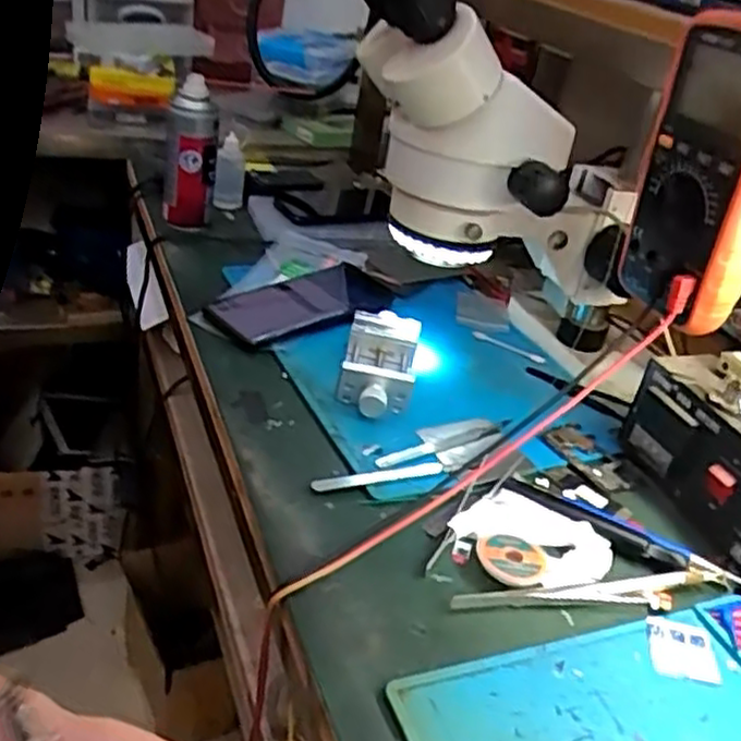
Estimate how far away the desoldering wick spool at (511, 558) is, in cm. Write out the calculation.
Edges: (475, 545), (545, 574)
Actual span ≈ 4.6 cm
Span in the image = √((545 - 475)² + (574 - 545)²) = 76 px
Focal length ≈ 780 px
Depth = focal length · actual span / span in the image = 780 · 4.6 / 76 = 47.2 cm
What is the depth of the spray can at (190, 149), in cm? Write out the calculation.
Edges: (195, 72), (186, 228)
Actual span ≈ 15.8 cm
Span in the image = √((195 - 186)² + (228 - 72)²) = 156 px
Depth = focal length · actual span / span in the image = 780 · 15.8 / 156 = 79.0 cm
